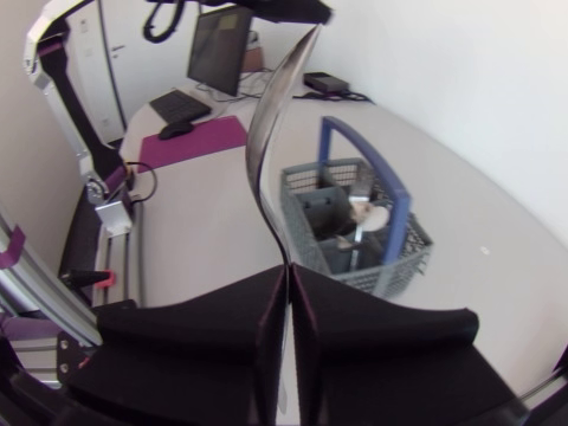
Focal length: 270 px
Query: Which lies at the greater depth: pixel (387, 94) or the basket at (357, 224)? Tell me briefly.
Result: I'd go with pixel (387, 94).
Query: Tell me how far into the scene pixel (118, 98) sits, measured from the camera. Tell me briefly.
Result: The depth is 2165 mm.
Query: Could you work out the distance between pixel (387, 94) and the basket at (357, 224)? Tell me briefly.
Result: Best guess: 825 mm.
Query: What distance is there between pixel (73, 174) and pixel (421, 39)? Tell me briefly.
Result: Around 2321 mm.
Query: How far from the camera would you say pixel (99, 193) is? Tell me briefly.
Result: 390 mm.
